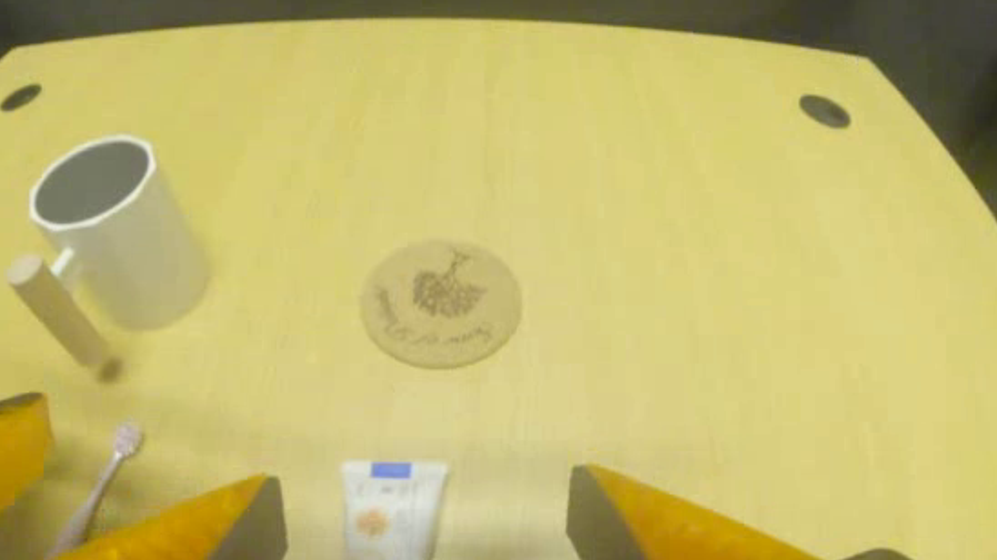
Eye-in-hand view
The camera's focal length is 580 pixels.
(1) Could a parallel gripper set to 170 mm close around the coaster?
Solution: yep
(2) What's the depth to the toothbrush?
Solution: 256 mm
